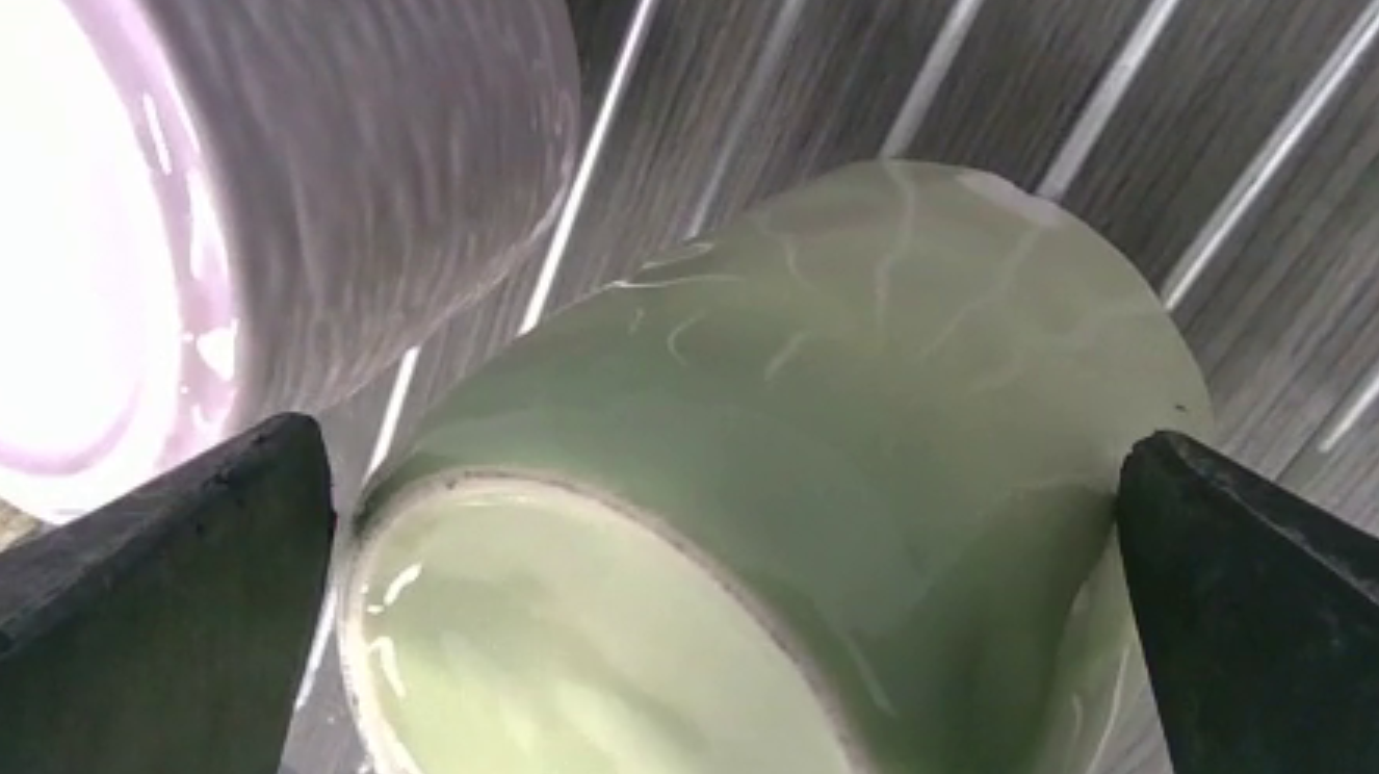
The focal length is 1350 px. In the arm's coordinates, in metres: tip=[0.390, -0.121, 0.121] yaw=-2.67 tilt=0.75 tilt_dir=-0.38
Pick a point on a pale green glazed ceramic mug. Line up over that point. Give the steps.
Pale green glazed ceramic mug: pixel (731, 610)
Going straight down, the gripper lands at: (720, 461)
Error right in the image ≈ 0.017 m
Error up in the image ≈ -0.001 m
Image right, in the arm's axes = (cos(yaw), sin(yaw)) = (cos(-2.67), sin(-2.67)) = (-0.891, -0.454)
Image up, in the arm's axes = (-sin(yaw), cos(yaw)) = (0.454, -0.891)
Move = error right · image right + error up · image up = 0.017 · (-0.891, -0.454) + (-0.001) · (0.454, -0.891) = (-0.016, -0.007) m
New position = tip + move = (0.390, -0.121) + (-0.016, -0.007) = (0.374, -0.128) m
Distance to move = √((-0.016)² + (-0.007)²) = 0.017 m
Lined up before the move (within 0.02 m)? 0.017 < 0.02, so yes
